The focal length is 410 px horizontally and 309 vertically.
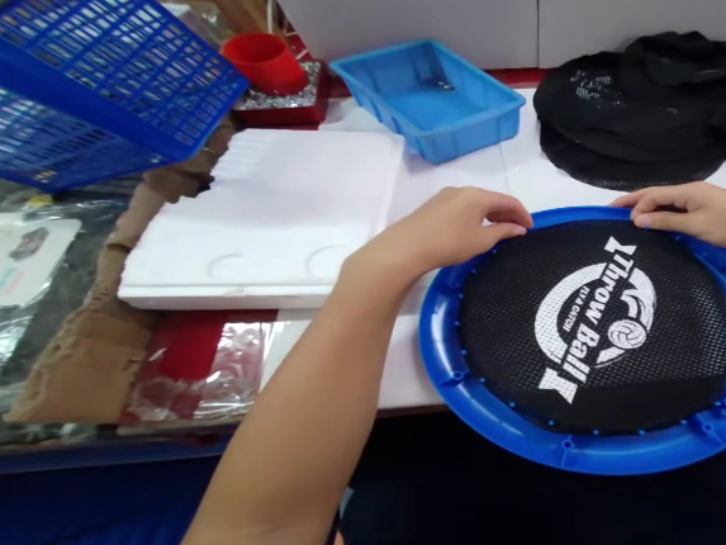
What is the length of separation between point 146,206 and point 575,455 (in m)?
0.44

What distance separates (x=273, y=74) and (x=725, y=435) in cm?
66.7

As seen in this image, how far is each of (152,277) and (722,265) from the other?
0.47 m

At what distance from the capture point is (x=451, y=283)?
35.5 cm

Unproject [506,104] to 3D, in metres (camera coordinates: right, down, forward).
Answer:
(0.143, -0.239, 0.418)

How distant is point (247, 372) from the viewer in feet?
1.30

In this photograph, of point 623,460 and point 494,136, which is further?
point 494,136

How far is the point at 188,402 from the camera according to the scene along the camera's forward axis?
0.40 meters

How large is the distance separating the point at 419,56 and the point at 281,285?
40.8 centimetres

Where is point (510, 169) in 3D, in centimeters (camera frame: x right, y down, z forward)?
(15.1, -15.1, 43.0)

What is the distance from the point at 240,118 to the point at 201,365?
36.9 centimetres

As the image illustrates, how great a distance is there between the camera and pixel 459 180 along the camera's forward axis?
44.1cm

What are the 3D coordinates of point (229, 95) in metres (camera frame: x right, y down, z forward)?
(-0.105, -0.210, 0.459)

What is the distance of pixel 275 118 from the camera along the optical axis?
56.3cm

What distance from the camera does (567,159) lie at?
15.79 inches

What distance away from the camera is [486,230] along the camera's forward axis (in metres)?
0.32

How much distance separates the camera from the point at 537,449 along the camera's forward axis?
0.26m

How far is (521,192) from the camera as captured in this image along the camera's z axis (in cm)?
40.7

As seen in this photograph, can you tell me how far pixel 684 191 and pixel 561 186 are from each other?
13.8 centimetres
